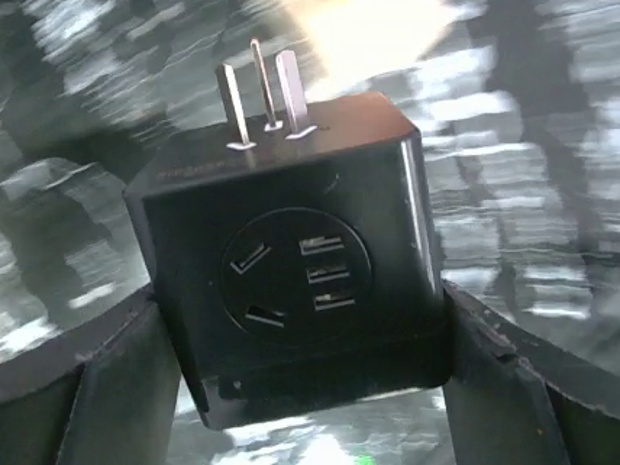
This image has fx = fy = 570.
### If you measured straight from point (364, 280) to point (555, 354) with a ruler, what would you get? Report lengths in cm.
3.9 cm.

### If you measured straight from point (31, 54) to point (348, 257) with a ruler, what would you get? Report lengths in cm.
19.7 cm.

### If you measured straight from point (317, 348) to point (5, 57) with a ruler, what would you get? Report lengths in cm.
20.0 cm.

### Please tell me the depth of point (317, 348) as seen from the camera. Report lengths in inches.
4.7 in.

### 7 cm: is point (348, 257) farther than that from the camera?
Yes.

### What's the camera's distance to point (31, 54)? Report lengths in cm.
24.1 cm.

